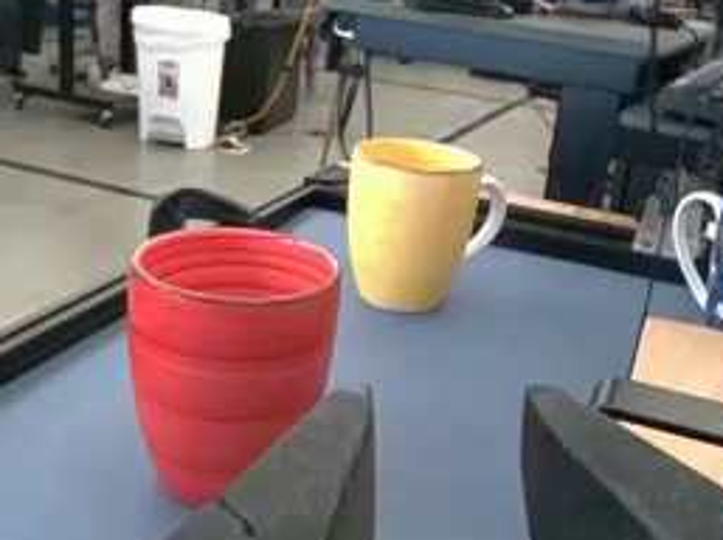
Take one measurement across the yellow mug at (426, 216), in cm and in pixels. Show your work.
True size ≈ 11.9 cm
Edge pixels: (426, 142), (426, 310)
Size in the image = 310 − 142 = 168 px
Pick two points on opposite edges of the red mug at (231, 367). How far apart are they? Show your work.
True size ≈ 8.3 cm
Edge pixels: (130, 367), (330, 367)
Size in the image = 330 − 130 = 200 px
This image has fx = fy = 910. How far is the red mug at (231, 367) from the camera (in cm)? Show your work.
Depth = focal length × true size / size in the image = 910 × 8.3 / 200 = 37.8 cm
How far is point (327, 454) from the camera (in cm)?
8.5
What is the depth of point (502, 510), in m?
0.417
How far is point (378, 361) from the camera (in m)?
0.546
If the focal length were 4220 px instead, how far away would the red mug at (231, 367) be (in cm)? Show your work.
Depth = focal length × true size / size in the image = 4220 × 8.3 / 200 = 175.1 cm
